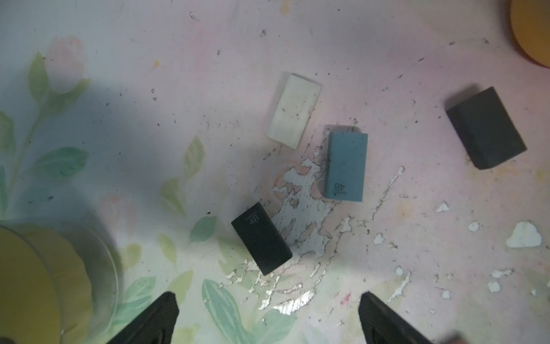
If a tool must reach the blue eraser near [346, 161] from the side not facing the dark eraser near [262, 239], is that left or right, from the camera's view?
Right.

Once the image is turned upside down by a half-turn rotation, is the blue eraser near [346, 161] on the right or left of the dark eraser near [262, 239]?
Left.

